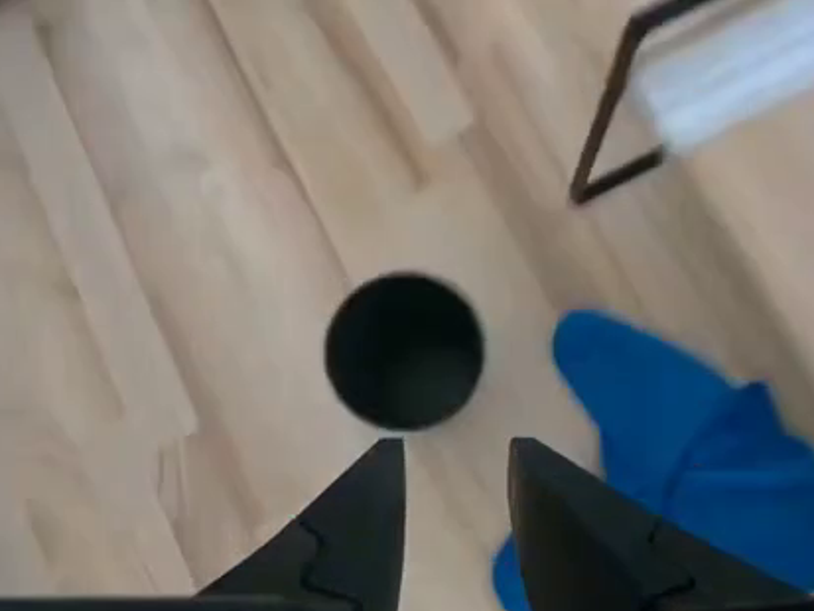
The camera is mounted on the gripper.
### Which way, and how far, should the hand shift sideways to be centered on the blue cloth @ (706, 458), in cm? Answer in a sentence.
To line the gripper up with the blue cloth @ (706, 458), it needs to move 16.8 cm to the right.

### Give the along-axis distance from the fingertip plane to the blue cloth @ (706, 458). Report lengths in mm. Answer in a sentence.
The axial distance from the jaws to the blue cloth @ (706, 458) is 239 mm.

